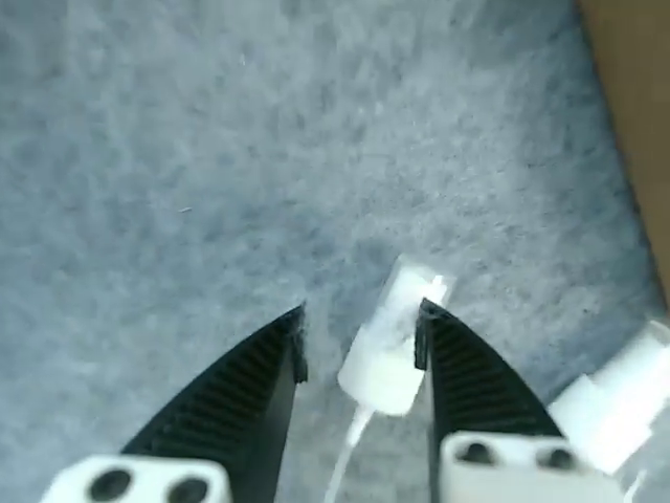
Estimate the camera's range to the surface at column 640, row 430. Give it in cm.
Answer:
Its depth is about 12.9 centimeters.
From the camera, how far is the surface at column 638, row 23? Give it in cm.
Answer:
About 9.4 centimeters.
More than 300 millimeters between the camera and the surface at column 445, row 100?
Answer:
no
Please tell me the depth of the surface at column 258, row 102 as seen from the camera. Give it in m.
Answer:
Somewhere near 0.128 meters.
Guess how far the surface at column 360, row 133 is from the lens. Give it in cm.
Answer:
The depth is 12.9 centimeters.
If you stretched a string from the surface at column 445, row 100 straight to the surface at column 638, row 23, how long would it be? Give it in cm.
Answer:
They're about 4.5 centimeters apart.
